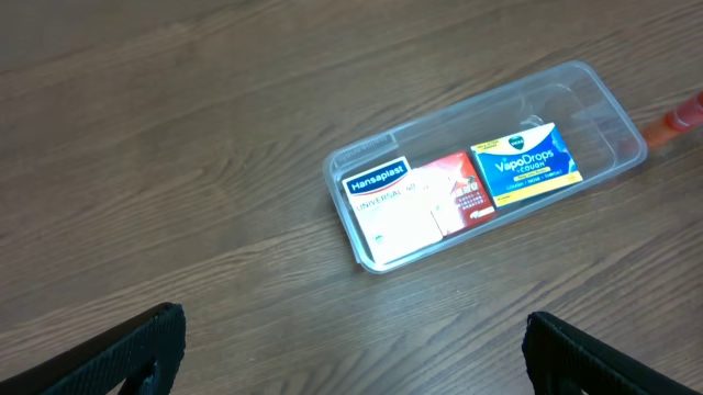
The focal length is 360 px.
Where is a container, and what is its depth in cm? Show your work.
Location: (612, 123)
Opposite edges: (341, 220), (620, 105)
Apparent span = √((620 − 341)² + (220 − 105)²) = 302 px
Actual span ≈ 32.0 cm
Distance = focal length × actual span ÷ apparent span = 360 × 32.0 ÷ 302 = 38.1 cm
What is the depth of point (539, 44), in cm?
52.0
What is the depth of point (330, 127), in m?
0.486
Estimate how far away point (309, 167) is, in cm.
46.9
